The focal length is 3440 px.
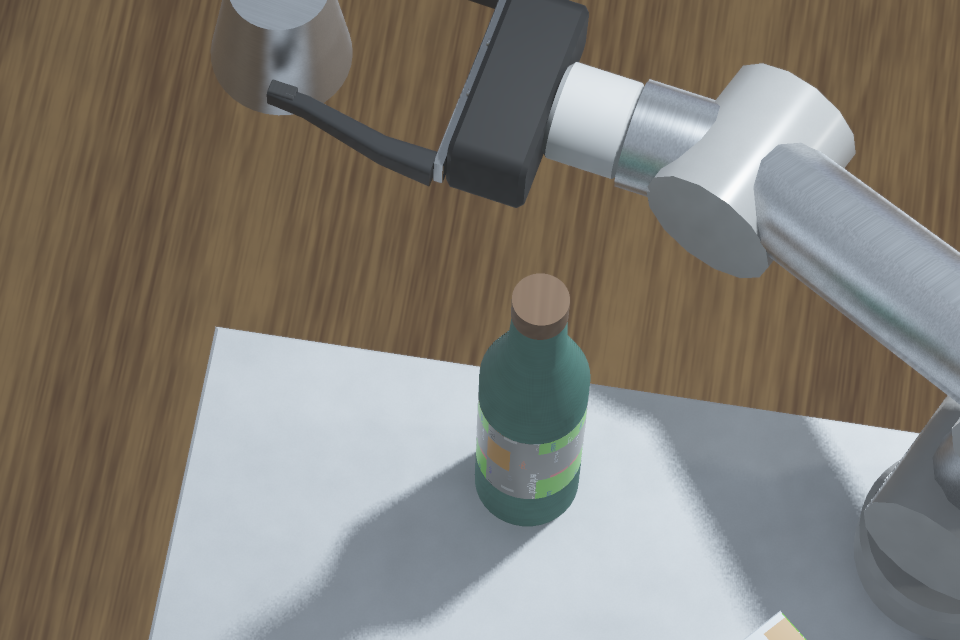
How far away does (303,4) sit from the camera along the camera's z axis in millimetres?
1915

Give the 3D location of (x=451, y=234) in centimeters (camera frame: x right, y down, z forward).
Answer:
(-2.5, -7.6, 304.5)

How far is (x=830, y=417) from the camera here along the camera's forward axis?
297.4 centimetres

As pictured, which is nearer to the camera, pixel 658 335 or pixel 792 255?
pixel 792 255

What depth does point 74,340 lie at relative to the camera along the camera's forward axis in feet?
9.817

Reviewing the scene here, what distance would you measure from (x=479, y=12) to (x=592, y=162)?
49.01 inches

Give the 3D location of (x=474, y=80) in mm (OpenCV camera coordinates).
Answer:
(-3, -133, 1918)

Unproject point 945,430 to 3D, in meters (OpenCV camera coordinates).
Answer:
(0.252, 0.060, 1.862)

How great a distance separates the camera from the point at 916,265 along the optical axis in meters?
1.794

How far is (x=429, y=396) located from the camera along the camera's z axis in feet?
6.563

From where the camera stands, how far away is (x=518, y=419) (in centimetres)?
184.0

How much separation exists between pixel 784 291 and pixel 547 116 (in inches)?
45.02

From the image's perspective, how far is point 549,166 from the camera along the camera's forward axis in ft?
10.096

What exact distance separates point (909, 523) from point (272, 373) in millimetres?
392

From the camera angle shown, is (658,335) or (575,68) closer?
(575,68)

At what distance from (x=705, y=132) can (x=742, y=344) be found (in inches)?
43.96

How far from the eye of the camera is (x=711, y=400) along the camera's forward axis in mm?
2979

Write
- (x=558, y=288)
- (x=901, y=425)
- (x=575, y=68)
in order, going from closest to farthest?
(x=558, y=288) → (x=575, y=68) → (x=901, y=425)

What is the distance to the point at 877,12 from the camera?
10.349 feet

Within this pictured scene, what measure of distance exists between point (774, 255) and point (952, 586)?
205 mm

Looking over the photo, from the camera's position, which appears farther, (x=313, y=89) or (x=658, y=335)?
(x=658, y=335)

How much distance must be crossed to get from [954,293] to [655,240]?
50.34 inches

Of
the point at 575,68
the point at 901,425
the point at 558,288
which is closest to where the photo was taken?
the point at 558,288
